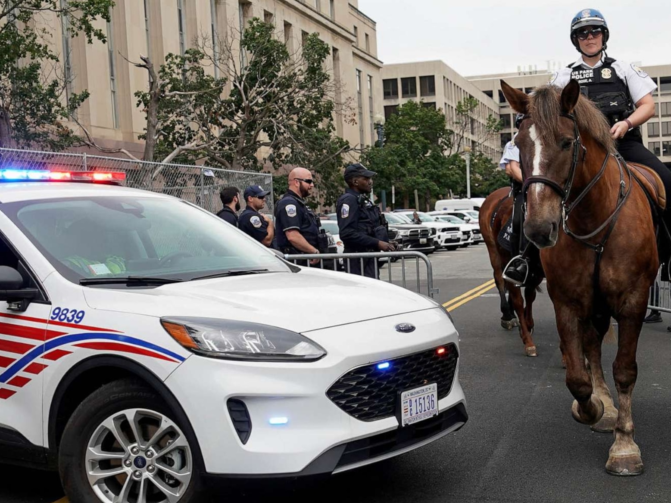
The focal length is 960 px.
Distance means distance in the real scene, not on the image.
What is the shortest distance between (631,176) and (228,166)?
3109 centimetres

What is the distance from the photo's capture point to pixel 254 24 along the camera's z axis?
122 ft

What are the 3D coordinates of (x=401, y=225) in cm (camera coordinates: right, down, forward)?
(258, -103, 3740)

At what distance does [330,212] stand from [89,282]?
53131 millimetres

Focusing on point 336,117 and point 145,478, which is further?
point 336,117

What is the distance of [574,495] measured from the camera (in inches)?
210

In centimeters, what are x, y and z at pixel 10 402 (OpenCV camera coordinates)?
(-174, 80, 527)

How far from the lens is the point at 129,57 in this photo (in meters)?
44.2

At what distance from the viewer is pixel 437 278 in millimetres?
22989

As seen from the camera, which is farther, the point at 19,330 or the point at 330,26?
the point at 330,26

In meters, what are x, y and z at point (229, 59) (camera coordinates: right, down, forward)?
(-4.31, -7.85, 39.11)

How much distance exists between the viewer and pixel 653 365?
9514 millimetres

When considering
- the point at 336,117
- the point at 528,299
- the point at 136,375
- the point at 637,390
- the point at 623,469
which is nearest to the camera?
the point at 136,375

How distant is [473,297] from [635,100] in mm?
10020

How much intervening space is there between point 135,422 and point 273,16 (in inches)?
2366

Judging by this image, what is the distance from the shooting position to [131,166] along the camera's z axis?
16.8 m

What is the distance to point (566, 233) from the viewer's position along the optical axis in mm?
6016

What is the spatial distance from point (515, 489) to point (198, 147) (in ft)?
82.1

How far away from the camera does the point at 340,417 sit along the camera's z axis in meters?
4.65

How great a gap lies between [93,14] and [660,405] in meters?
18.8

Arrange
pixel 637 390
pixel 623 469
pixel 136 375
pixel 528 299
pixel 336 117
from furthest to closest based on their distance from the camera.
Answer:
pixel 336 117
pixel 528 299
pixel 637 390
pixel 623 469
pixel 136 375

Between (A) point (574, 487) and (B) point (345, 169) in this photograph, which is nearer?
(A) point (574, 487)

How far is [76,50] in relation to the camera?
39600 mm
